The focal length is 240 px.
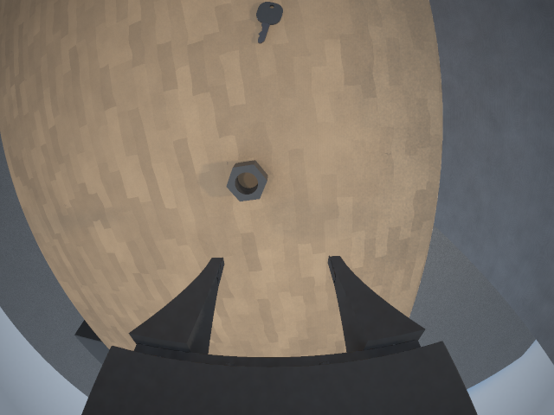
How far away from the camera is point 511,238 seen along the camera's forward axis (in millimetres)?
368

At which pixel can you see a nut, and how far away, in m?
(247, 191), 0.219 m

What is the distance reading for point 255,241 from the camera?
0.25 metres

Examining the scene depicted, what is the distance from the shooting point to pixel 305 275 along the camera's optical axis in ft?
0.89

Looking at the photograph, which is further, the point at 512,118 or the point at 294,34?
the point at 512,118

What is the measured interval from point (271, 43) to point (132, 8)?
0.491 ft

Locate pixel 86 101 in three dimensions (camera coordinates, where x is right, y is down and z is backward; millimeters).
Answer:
(-206, -114, -184)

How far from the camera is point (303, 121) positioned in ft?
0.66

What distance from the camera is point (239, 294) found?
0.936ft

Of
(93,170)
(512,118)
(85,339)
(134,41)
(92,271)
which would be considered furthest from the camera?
(85,339)

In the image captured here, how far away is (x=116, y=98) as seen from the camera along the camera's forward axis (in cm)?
18.6

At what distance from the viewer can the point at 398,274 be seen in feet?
0.91

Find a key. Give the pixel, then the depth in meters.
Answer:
(267, 17), 0.160 meters

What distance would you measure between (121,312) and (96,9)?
1.404ft

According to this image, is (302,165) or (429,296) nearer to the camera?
(302,165)

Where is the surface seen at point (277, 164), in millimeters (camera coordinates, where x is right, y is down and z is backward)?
(0, -39, -219)

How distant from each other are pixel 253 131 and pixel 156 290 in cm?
24.4

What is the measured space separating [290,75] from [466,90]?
1.934 feet

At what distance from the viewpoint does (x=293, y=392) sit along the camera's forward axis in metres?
0.06
